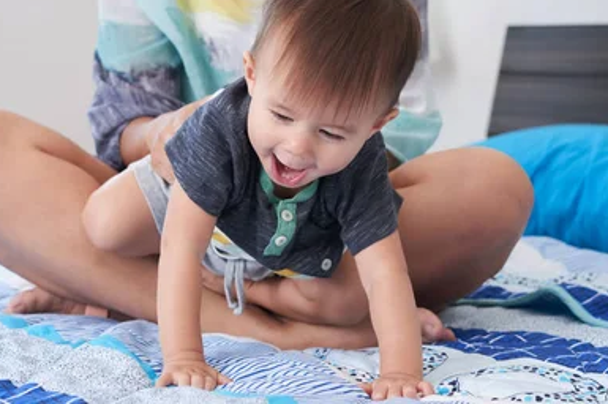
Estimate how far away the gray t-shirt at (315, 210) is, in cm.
105.7
